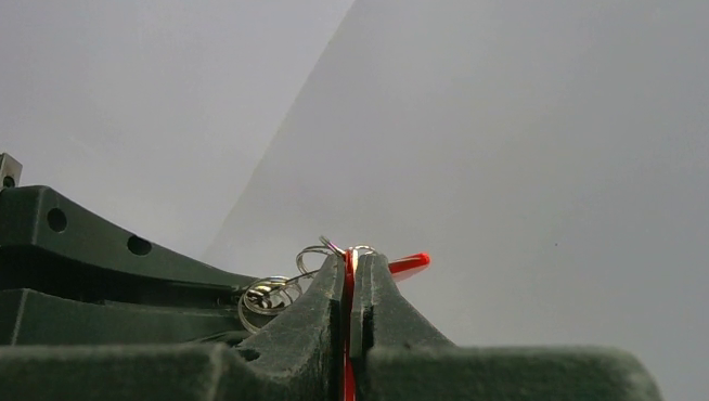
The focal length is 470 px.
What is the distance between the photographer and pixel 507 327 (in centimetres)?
70.5

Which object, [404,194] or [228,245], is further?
[228,245]

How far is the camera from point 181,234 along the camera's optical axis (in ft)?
3.095

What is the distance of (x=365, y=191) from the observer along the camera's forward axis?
0.848 meters

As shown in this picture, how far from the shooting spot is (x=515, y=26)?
0.733 m

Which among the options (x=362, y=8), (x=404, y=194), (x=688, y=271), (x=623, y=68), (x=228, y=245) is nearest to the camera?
(x=688, y=271)

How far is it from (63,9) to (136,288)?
1.780 ft

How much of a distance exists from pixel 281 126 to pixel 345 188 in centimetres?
20.4

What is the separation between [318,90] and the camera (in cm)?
92.1

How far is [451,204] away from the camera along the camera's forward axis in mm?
765

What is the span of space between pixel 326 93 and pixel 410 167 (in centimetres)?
23.3

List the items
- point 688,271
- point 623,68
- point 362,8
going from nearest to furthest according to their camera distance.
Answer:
point 688,271 < point 623,68 < point 362,8

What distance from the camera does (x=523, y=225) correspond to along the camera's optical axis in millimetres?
704

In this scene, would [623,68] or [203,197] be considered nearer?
[623,68]

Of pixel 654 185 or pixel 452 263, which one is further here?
pixel 452 263

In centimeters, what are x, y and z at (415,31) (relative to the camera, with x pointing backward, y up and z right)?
(-82.3, 29.7, 10.8)

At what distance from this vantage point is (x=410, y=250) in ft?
2.614

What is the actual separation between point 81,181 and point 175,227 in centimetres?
22.4

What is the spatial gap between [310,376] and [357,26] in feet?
2.945

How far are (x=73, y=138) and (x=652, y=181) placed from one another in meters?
0.805

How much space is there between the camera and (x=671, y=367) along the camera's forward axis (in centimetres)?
59.6

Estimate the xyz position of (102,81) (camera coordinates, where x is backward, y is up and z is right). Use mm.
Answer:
(-657, 162, -344)

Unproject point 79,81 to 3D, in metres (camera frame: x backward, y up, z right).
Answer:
(-0.635, 0.157, -0.362)
